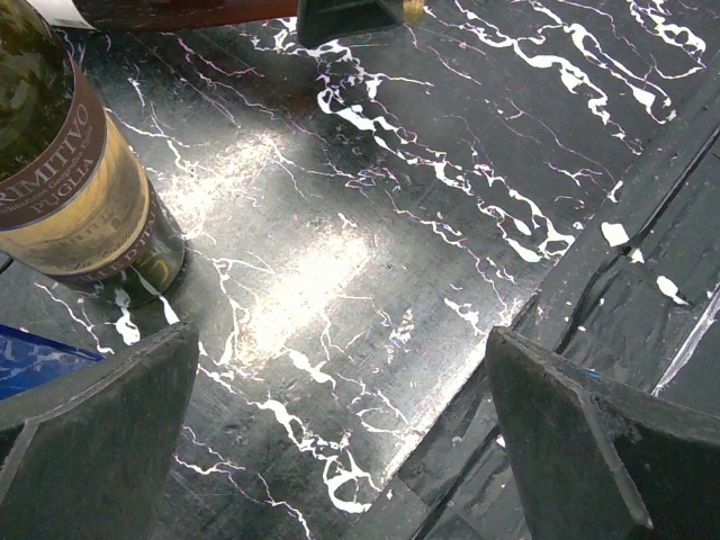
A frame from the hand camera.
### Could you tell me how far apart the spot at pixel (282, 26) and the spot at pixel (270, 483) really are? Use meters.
0.337 m

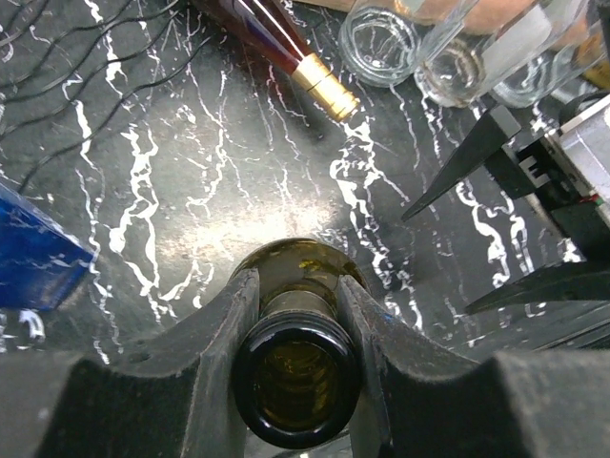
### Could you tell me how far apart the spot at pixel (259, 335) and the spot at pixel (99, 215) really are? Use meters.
0.294 m

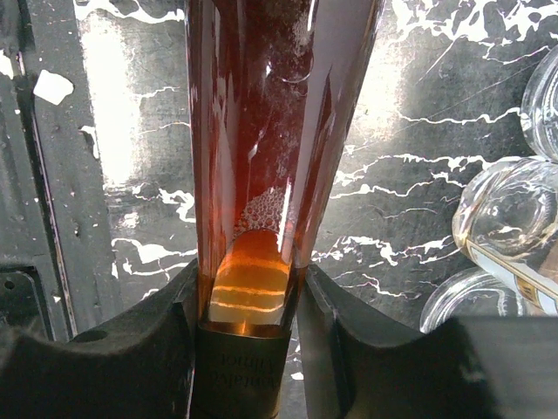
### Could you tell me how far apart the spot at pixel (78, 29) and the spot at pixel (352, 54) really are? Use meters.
0.168 m

